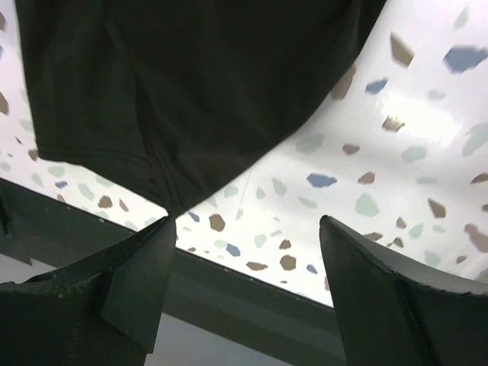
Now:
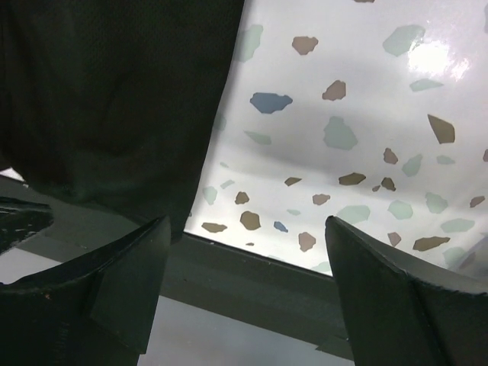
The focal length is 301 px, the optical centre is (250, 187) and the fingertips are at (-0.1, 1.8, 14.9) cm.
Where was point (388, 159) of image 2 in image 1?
[399, 225]
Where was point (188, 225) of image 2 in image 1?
[235, 263]
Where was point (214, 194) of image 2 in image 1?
[263, 240]
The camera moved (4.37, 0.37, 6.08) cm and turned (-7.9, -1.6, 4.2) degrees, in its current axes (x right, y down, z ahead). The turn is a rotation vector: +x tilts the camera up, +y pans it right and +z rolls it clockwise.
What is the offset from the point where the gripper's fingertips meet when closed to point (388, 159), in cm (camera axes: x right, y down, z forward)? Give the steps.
In image 1: (399, 225)
Lens distortion: small
Corrected for the turn = (399, 225) rotated by (7.9, 1.6, -4.2) degrees = (410, 172)
Parallax in x = 410 - 388 = 22 px
Pixels from centre = 410 - 250 = 160 px
Depth = (focal length · move right - pixels from centre · move ahead) / parallax = (301 · 4.37 - 160 · 6.08) / 22 = (1315.37 - 972.8) / 22 = 342.57 / 22 = 15.6 cm
Right of the camera = (x - centre x) · depth / focal length = (388 - 250) · 15.6 / 301 = 7.2 cm
Down from the camera = (y - centre y) · depth / focal length = (159 - 187) · 15.6 / 301 = -1.5 cm
From the fingertips = (right, down, depth) - fingertips = (7.2, -1.5, 15.6) - (-0.1, 1.8, 14.9) = (7.3, -3.3, 0.7) cm
Between the fingers? no
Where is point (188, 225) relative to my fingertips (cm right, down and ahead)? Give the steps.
In image 1: (235, 263)
Lens distortion: small
Corrected for the turn = (235, 263) rotated by (7.9, 1.6, -4.2) degrees = (248, 221)
Parallax in x = 248 - 188 = 60 px
Pixels from centre = 248 - 250 = -2 px
Depth = (focal length · move right - pixels from centre · move ahead) / parallax = (301 · 4.37 - (-2) · 6.08) / 60 = (1315.37 - (-12.16)) / 60 = 1327.53 / 60 = 22.1 cm
Right of the camera = (x - centre x) · depth / focal length = (188 - 250) · 22.1 / 301 = -4.6 cm
Down from the camera = (y - centre y) · depth / focal length = (225 - 187) · 22.1 / 301 = 2.8 cm
From the fingertips = (right, down, depth) - fingertips = (-4.6, 2.8, 22.1) - (-0.1, 1.8, 14.9) = (-4.5, 1.0, 7.2) cm
Between the fingers? no
